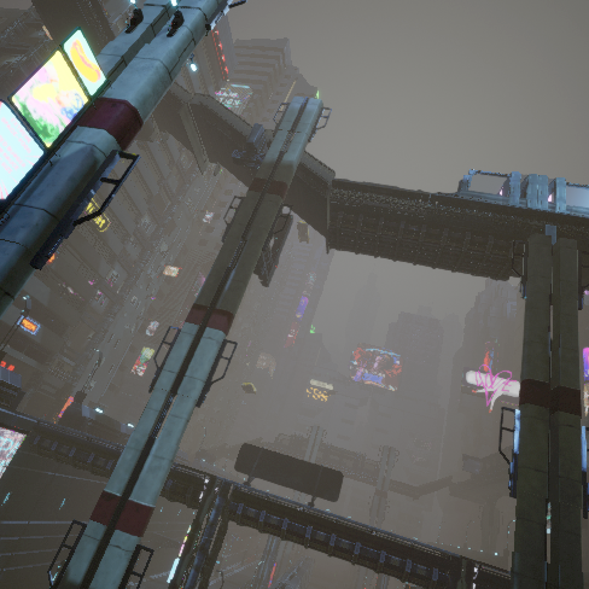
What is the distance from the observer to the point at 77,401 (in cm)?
3181

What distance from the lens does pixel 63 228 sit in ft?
27.5

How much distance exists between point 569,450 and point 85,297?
4131 centimetres

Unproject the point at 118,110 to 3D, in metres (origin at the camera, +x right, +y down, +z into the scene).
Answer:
(-4.22, -4.38, 9.81)

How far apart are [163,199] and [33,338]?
26.5m

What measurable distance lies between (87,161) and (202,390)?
36.5 feet

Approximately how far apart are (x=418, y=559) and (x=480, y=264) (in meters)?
16.9

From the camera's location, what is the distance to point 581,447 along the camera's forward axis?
14.2 m

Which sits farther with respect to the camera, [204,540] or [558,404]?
[204,540]

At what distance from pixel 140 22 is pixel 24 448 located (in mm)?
24824

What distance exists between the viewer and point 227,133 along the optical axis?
2889 centimetres

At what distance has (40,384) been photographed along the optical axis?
3775cm

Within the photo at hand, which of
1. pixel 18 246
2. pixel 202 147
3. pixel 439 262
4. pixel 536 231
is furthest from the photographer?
pixel 202 147

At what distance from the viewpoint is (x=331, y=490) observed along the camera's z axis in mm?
25855

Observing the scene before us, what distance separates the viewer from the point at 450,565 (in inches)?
722

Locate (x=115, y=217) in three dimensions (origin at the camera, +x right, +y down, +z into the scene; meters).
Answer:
(-19.06, -7.94, 42.50)

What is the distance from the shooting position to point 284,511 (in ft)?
67.0

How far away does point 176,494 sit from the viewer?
2189 centimetres

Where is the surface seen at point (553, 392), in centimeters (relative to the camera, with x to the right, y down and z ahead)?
(1090, 419, 1568)

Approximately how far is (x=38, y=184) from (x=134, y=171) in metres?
39.0

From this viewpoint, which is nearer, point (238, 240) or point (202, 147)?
point (238, 240)

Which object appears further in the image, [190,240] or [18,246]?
[190,240]

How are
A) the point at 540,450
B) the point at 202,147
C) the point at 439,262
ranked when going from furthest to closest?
the point at 202,147 > the point at 439,262 > the point at 540,450
